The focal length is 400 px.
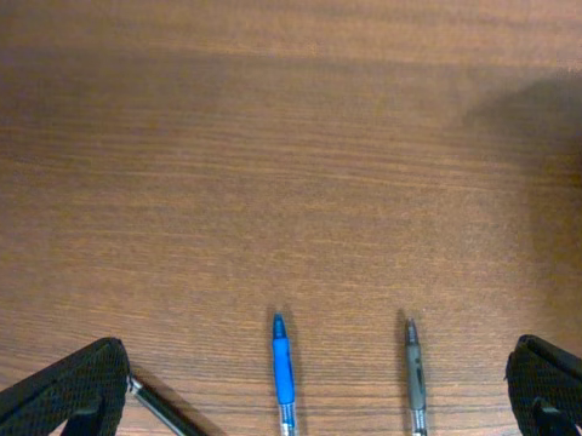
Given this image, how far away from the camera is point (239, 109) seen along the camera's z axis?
313 mm

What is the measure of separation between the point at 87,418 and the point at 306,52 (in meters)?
0.297

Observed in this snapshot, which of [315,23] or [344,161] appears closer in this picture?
[344,161]

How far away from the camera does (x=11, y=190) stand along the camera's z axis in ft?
1.040

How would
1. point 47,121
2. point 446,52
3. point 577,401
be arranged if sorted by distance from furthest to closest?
point 47,121 → point 446,52 → point 577,401

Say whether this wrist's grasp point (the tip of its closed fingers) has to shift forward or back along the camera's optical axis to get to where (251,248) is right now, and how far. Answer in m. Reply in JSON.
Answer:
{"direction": "forward", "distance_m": 0.193}

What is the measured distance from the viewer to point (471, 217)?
277 millimetres

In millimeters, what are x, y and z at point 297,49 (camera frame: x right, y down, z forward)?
(6, -137, 320)

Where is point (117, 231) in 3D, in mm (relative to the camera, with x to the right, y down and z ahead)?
(-127, 10, 301)

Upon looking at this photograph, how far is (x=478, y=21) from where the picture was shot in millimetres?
310

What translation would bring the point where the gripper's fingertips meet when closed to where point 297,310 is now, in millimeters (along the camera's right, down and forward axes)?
(-2, 31, 181)

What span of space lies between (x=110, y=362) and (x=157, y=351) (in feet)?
0.667

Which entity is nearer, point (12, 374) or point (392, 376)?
point (392, 376)

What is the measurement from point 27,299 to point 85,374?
0.855ft

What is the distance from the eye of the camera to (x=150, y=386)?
0.275 meters

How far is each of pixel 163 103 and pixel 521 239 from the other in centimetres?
29.2

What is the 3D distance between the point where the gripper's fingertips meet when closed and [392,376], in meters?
0.190

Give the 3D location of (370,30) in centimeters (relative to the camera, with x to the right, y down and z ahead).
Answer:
(6.5, -15.4, 31.7)

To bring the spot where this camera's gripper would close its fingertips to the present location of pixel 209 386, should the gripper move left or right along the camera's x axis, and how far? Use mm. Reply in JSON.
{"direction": "left", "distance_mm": 62}

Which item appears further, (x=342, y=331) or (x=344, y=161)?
(x=344, y=161)

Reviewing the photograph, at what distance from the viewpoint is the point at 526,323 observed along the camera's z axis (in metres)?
0.258

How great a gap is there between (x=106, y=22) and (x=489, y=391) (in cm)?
41.2

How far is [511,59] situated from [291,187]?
0.204 metres

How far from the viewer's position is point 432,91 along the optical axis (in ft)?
0.987

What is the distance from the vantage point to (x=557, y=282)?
26.1 centimetres

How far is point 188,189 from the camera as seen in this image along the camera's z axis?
303 millimetres

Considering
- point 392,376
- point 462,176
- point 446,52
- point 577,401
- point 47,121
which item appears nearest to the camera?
point 577,401
